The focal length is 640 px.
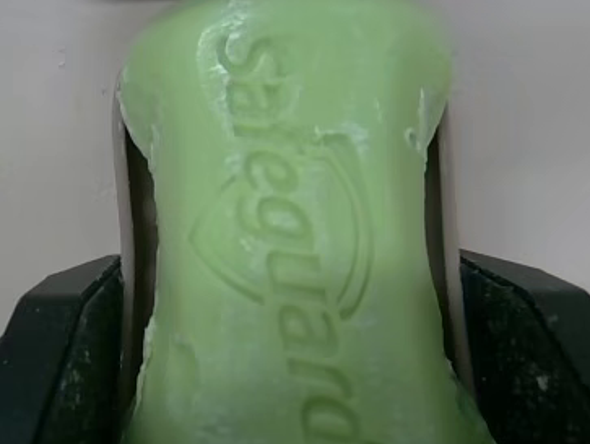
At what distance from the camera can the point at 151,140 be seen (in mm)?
87

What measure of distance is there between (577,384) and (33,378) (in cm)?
5.5

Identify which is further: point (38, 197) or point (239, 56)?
point (38, 197)

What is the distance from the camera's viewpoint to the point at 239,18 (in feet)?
0.280

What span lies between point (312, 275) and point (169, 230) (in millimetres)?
19

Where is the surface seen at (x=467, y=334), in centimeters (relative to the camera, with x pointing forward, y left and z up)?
(8.9, -2.3, -1.5)

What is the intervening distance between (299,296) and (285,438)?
0.051 ft

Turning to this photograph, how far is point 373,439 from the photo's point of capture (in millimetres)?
69

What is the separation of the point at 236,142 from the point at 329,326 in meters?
0.026

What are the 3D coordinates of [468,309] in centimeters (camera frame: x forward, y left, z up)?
(8.9, -2.3, -1.2)

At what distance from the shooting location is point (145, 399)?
72 mm

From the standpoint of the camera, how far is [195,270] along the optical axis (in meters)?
0.075

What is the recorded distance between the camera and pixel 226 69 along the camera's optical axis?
83mm

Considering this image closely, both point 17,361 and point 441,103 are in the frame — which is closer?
point 17,361

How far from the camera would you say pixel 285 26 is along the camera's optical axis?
3.38 inches

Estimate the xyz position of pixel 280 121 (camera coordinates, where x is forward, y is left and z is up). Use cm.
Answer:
(8.1, 0.2, 1.3)

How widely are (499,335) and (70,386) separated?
52mm

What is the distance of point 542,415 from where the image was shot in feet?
0.237

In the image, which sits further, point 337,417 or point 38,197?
point 38,197

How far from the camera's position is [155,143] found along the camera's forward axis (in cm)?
8.7

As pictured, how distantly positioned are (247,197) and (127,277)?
24mm
